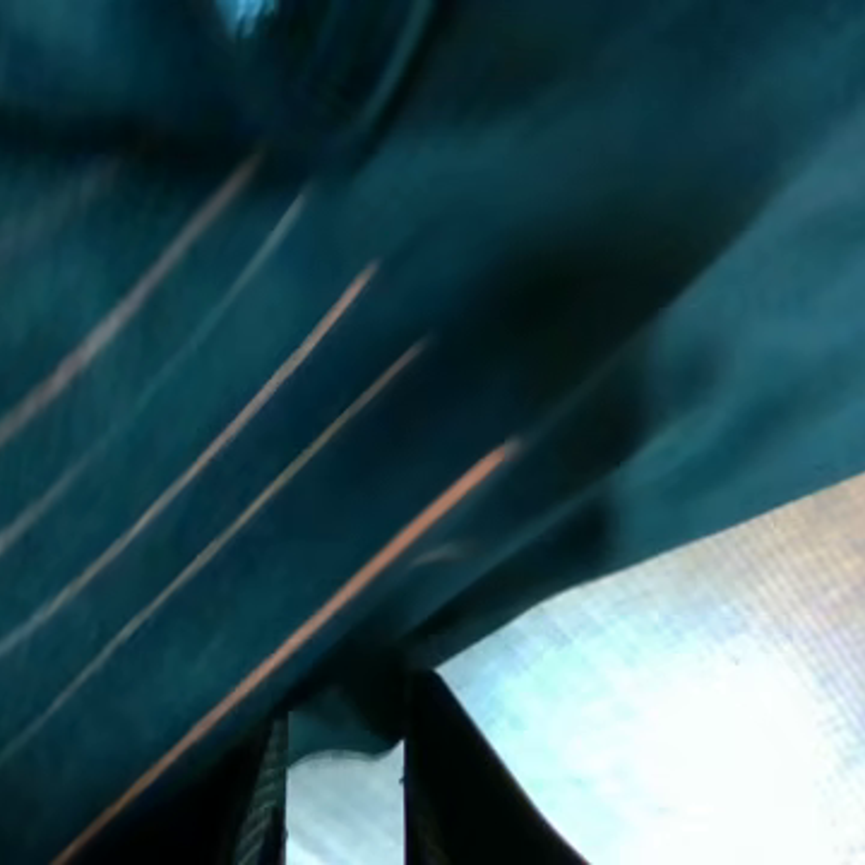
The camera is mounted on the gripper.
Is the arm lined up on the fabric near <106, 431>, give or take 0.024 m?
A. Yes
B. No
B
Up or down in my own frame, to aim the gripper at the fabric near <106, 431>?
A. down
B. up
B
